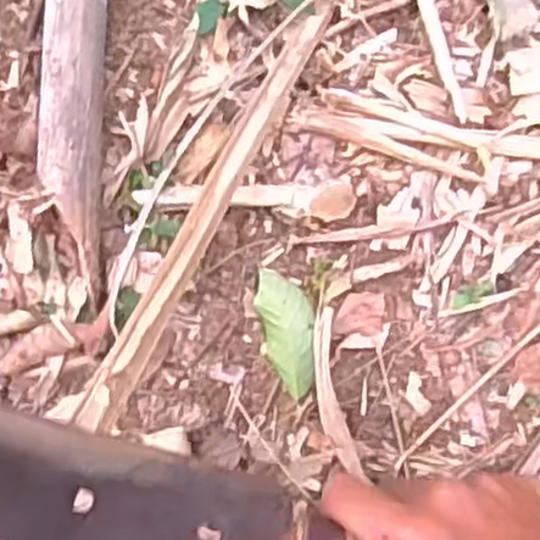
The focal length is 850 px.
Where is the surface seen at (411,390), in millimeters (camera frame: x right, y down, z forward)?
(91, 77, 544)

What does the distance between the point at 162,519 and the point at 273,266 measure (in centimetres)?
24.3

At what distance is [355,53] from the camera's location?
55.0 cm

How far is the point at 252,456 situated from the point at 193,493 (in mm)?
199

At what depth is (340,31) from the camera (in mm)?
546

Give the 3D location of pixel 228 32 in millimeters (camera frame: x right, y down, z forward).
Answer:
(-27, -155, 552)

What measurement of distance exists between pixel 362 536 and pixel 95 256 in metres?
0.289

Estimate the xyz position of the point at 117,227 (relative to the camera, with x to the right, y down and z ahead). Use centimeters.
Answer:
(-10.2, -2.9, 57.0)

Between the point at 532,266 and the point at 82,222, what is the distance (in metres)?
0.290

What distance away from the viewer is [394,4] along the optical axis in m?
0.544

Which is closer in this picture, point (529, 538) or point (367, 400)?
point (529, 538)

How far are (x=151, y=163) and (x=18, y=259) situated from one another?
0.110 metres

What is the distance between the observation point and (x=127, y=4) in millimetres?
567

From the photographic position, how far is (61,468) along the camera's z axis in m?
0.345

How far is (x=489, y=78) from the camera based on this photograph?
0.543 m

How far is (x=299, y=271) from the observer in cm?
55.5

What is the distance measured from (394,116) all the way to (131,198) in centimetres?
17.9

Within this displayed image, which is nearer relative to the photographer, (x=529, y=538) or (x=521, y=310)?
(x=529, y=538)

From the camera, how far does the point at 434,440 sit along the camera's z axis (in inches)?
21.43

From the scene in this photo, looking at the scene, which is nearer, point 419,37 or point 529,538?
point 529,538

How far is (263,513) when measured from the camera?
0.364m
